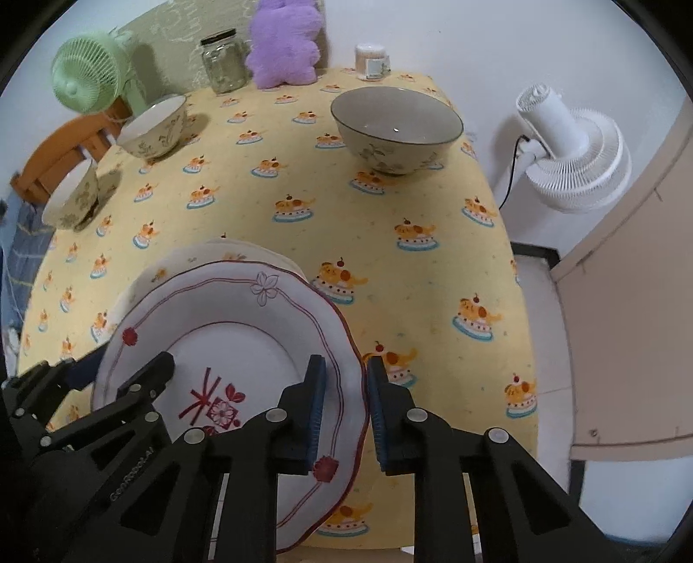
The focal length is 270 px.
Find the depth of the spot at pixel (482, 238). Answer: about 22.4 centimeters
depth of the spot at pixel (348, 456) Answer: about 9.9 centimeters
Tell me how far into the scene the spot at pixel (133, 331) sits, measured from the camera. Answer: about 13.5 centimeters
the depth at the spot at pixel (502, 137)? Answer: about 52.4 centimeters
